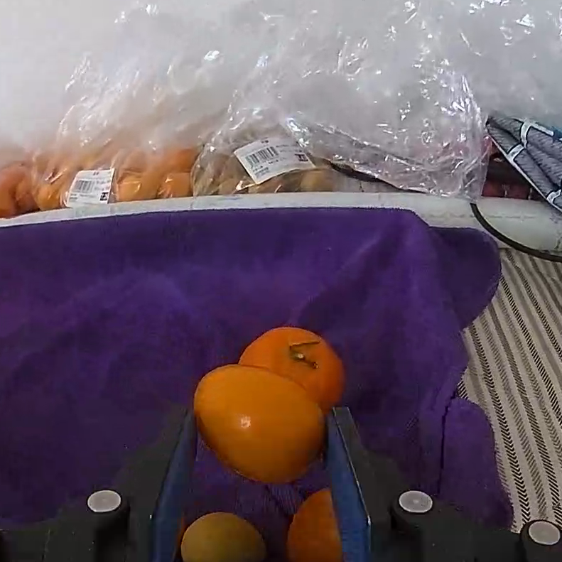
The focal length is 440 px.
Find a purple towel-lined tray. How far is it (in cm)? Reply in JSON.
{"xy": [94, 322], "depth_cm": 24.3}
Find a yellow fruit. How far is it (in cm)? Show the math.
Location: (256, 419)
Opposite edges: (195, 397), (320, 450)
Size in the image = sqrt((320 - 195)^2 + (450 - 397)^2) = 136 px
Real size ≈ 3.8 cm
Distance = focal length * real size / size in the image = 440 * 3.8 / 136 = 12.3 cm
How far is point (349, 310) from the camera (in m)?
0.22
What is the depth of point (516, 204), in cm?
25.3
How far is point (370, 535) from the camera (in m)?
0.07
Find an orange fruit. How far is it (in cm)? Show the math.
Location: (300, 355)
Opposite edges: (258, 337), (344, 386)
Size in the image = sqrt((344 - 258)^2 + (386 - 337)^2) = 99 px
Real size ≈ 3.8 cm
Distance = focal length * real size / size in the image = 440 * 3.8 / 99 = 16.9 cm
